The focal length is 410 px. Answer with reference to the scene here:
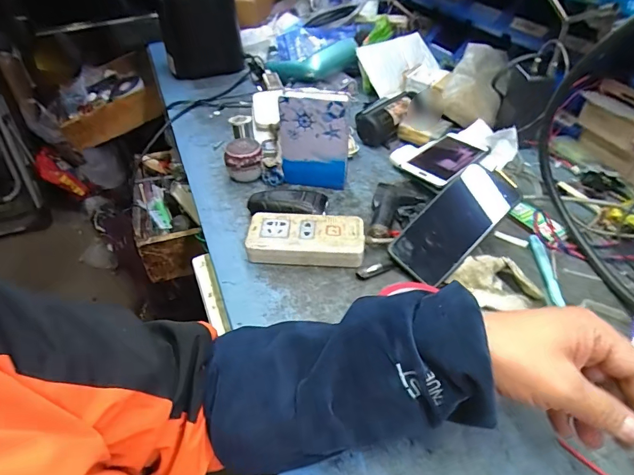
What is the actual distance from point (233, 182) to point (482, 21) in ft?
2.024

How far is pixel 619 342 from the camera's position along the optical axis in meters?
0.284

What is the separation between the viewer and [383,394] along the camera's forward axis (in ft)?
0.938

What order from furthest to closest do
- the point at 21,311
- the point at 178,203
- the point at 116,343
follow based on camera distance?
the point at 178,203 → the point at 116,343 → the point at 21,311

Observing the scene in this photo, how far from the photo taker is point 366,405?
0.942 feet

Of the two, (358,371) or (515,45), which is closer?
(358,371)

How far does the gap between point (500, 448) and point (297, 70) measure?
2.429ft

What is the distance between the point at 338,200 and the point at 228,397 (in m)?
0.386

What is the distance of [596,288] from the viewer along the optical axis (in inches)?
19.71

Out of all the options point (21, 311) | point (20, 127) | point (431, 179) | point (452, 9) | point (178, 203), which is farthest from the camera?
point (20, 127)

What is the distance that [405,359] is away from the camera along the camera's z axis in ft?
0.927

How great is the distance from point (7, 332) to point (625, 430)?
38.5 cm

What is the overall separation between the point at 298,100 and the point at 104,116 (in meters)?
0.829

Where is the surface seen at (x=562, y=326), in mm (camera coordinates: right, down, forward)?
(168, 61, 285)

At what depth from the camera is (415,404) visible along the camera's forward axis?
0.937 feet

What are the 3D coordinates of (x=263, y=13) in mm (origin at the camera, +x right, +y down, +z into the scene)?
(-150, -633, 1149)

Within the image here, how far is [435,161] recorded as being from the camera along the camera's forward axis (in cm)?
63.0

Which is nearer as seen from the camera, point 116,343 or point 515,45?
point 116,343

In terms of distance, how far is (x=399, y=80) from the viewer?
85.2cm

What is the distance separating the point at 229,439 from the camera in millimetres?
308

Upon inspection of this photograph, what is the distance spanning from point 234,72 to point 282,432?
882mm

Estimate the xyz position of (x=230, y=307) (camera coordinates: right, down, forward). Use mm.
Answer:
(-103, 83, 481)

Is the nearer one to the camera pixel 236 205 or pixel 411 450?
pixel 411 450
